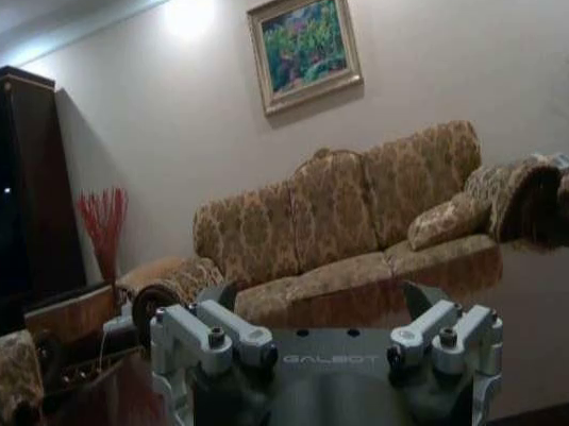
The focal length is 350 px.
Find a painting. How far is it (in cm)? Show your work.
Location: (305, 43)
Edge pixels: (254, 56), (354, 36)
Span in the image = √((354 - 254)² + (56 - 36)²) = 102 px
True span ≈ 80.3 cm
Depth = focal length · true span / span in the image = 350 · 80.3 / 102 = 275.5 cm
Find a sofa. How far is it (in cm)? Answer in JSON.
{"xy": [351, 223], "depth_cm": 234.6}
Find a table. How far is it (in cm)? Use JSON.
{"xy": [553, 309], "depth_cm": 74.1}
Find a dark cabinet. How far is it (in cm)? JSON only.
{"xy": [6, 192], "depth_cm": 265.1}
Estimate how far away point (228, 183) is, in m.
2.843
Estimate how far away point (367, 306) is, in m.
1.115
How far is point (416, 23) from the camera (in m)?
2.643
